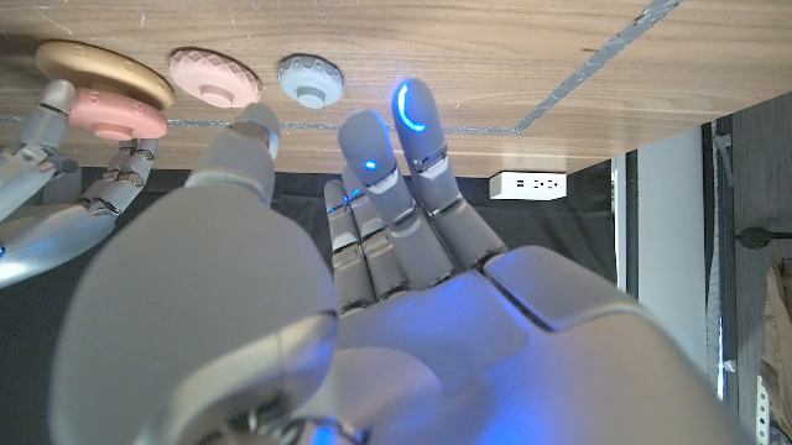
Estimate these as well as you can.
Does the pink disc @ column 111, row 115 fit in 0.03 m of space side to side? no
Do you think the pink disc @ column 111, row 115 or the white power strip @ column 512, row 184 is closer to the camera? Reply in plain English. Of the pink disc @ column 111, row 115 and the white power strip @ column 512, row 184, the one in front from the camera's view is the pink disc.
